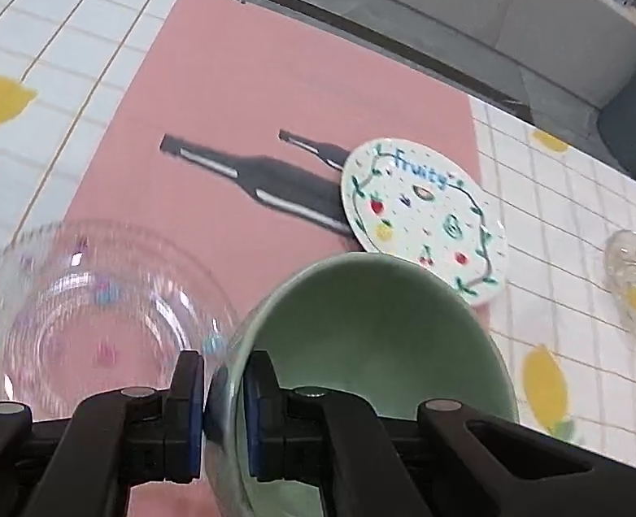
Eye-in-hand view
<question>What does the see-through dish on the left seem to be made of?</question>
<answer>Clear glass or plastic</answer>
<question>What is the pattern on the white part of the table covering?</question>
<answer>Grid lines with yellow lemons</answer>
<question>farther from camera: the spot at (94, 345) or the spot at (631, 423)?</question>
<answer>I think the spot at (631, 423).</answer>
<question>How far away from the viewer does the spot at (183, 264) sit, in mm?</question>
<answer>The depth is 343 mm.</answer>
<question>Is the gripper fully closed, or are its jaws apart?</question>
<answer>Jaws slightly apart, around the bowl's rim</answer>
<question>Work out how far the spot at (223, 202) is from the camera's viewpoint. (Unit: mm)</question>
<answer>378 mm, roughly.</answer>
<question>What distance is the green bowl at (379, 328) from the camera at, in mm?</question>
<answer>It's roughly 186 mm from the lens.</answer>
